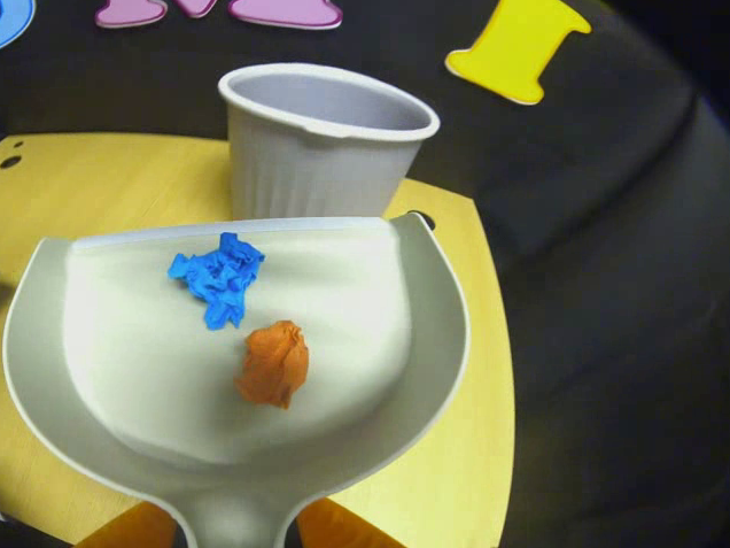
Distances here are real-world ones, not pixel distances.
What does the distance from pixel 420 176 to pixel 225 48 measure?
0.365 meters

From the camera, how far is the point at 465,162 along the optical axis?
0.551 metres

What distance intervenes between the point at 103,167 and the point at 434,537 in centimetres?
68.9

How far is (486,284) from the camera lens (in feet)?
1.545

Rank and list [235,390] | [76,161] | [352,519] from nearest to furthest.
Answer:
[352,519]
[235,390]
[76,161]

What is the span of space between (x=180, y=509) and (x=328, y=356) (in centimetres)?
9.7

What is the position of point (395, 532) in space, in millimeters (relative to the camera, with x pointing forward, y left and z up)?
(248, -50, -244)

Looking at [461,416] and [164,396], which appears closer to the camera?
[164,396]

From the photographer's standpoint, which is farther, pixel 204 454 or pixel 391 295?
pixel 391 295

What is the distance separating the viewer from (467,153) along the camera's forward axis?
0.533m

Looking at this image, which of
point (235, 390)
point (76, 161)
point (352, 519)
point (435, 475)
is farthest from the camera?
point (76, 161)

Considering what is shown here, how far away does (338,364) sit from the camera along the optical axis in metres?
0.159

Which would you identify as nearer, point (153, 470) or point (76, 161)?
point (153, 470)

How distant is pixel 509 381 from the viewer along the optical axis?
1.240 ft

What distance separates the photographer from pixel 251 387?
14.3 cm

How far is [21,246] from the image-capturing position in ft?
1.036

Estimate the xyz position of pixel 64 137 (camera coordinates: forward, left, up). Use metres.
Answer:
(0.483, 0.523, 0.334)

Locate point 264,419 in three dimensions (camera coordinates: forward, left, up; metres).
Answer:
(0.137, 0.039, -0.069)

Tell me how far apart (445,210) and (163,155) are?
17.49 inches

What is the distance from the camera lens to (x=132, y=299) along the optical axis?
152 mm

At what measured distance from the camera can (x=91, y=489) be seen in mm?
185

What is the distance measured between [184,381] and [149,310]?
1.76 inches

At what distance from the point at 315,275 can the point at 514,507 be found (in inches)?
13.50
